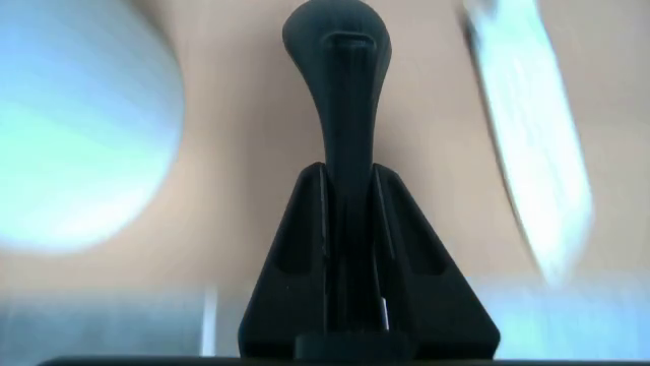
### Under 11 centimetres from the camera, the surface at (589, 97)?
no

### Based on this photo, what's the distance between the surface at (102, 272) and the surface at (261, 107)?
15.3 centimetres

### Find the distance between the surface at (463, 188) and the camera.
20.5 centimetres

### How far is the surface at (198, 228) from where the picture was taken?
21.7 centimetres

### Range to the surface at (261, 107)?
23.4 centimetres

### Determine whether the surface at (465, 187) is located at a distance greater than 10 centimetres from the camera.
yes

